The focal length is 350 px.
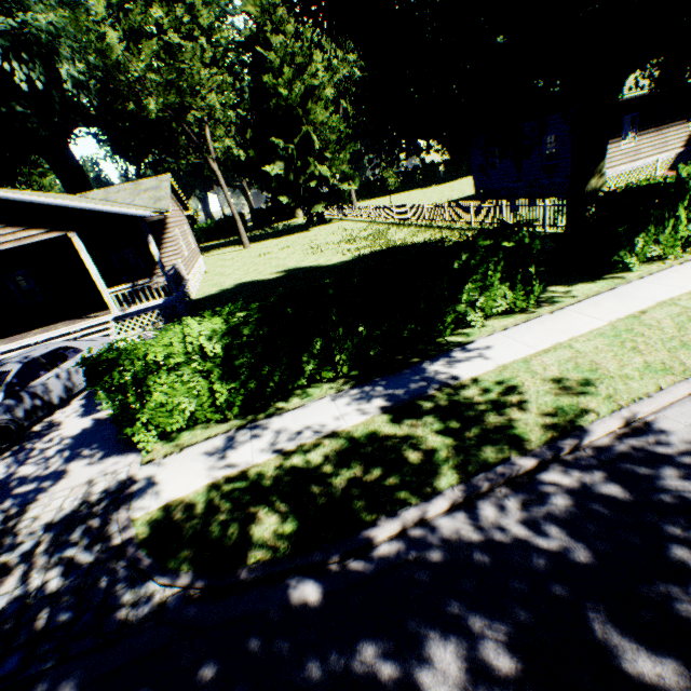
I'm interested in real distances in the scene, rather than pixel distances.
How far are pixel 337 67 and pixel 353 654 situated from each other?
4340 cm

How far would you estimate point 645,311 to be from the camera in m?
7.12

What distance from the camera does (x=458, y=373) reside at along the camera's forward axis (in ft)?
22.0

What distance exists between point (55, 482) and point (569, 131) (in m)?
26.4

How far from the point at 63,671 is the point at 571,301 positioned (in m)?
10.5

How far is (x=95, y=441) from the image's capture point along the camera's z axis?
773 cm

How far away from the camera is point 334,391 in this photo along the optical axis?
7109 mm

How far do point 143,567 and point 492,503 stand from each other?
4482 millimetres

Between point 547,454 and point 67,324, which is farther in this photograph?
point 67,324

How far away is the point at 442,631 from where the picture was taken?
3205 millimetres

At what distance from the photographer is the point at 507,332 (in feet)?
25.2

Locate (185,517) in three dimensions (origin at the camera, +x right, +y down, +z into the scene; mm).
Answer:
(-2317, 2488, 4992)

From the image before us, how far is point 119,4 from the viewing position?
26656mm

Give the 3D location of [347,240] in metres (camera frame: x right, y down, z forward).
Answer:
(0.12, -7.60, 24.94)

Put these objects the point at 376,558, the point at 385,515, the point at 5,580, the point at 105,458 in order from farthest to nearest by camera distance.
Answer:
the point at 105,458
the point at 5,580
the point at 385,515
the point at 376,558

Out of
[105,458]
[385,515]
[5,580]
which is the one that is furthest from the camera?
[105,458]

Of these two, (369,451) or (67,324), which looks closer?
(369,451)

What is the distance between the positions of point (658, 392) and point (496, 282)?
12.1 feet

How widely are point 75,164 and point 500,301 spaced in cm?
4260

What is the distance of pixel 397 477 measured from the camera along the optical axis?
476 centimetres

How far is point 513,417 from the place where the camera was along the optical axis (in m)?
5.29

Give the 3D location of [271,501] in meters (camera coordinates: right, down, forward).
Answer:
(-1.05, 2.21, 4.89)

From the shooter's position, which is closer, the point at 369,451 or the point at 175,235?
the point at 369,451
